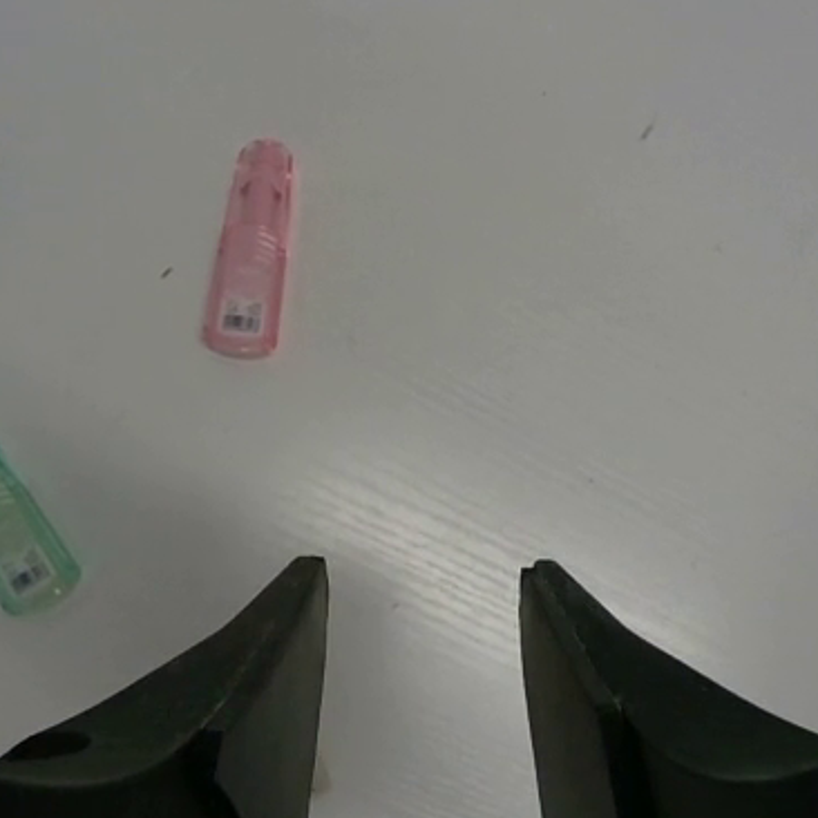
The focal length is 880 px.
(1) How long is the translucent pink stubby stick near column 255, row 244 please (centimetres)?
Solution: 8.5 centimetres
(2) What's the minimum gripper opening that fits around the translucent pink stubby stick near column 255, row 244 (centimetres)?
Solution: 2.6 centimetres
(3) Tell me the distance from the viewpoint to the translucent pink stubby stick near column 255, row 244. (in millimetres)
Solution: 329 millimetres
